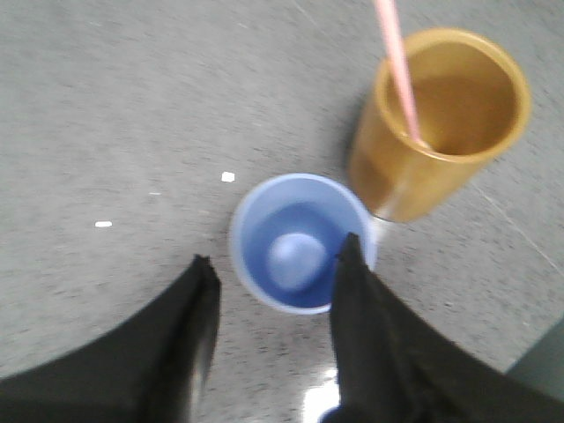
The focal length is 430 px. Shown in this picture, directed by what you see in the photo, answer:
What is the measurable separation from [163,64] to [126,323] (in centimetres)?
35.4

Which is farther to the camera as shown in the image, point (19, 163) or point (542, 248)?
point (19, 163)

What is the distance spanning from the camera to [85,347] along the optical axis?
0.243ft

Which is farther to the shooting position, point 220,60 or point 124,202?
point 220,60

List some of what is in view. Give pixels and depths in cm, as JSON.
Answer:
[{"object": "blue cup", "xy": [301, 242], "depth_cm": 33.3}, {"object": "chopstick", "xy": [394, 63], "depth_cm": 22.7}, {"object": "holder", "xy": [441, 133], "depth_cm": 31.9}]

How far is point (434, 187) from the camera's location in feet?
0.84

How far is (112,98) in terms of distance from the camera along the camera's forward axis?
38.8 cm

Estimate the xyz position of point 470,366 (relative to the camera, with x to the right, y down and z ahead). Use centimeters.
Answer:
(3.1, 2.9, 7.3)

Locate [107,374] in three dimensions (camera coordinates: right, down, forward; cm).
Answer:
(-2.6, 2.7, 6.5)

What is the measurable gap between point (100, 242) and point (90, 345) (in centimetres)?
29.8

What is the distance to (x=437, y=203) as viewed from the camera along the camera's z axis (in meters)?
0.29

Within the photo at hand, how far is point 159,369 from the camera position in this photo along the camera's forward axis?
0.07 m

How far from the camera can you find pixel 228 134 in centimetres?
37.6

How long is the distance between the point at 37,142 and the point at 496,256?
0.39 m

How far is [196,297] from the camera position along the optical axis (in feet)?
0.31

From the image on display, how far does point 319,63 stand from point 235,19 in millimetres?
91

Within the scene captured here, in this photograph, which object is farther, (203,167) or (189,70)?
(189,70)

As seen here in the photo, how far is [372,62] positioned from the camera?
1.294 feet
